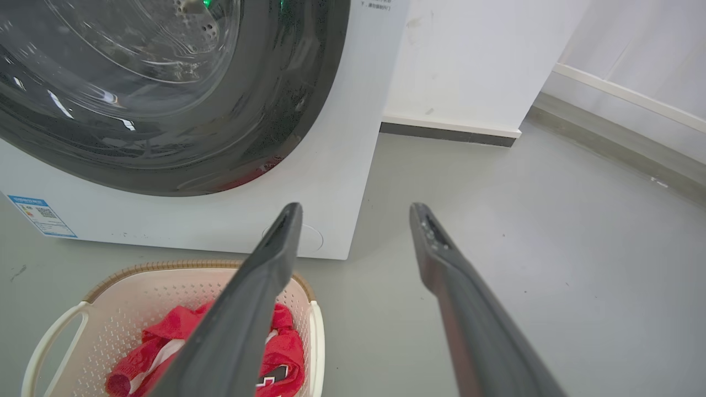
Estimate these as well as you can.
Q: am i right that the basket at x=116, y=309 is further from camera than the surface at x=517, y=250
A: no
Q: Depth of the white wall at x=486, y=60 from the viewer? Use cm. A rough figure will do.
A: 89 centimeters
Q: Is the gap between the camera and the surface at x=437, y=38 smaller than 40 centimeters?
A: no
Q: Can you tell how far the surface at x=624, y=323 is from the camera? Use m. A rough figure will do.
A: 0.58 meters
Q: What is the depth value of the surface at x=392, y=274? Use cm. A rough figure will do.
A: 61 centimeters
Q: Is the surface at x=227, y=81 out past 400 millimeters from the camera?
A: no
